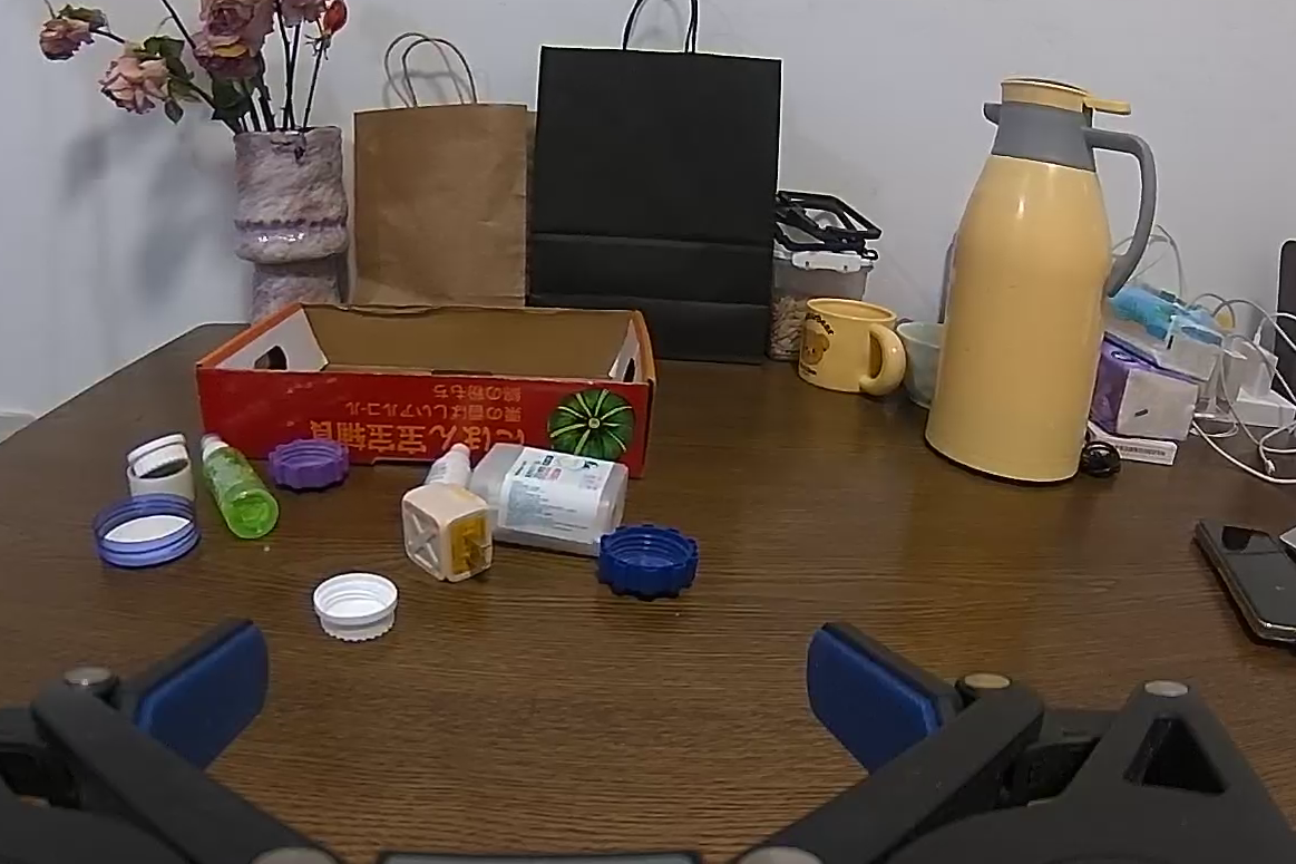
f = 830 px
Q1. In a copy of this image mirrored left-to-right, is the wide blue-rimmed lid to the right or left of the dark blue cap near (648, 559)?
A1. right

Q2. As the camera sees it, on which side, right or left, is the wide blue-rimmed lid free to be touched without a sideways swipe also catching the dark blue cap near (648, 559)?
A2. left

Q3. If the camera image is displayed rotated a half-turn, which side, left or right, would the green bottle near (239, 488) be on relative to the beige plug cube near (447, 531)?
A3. right

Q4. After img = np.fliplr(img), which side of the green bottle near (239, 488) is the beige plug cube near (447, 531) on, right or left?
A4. left

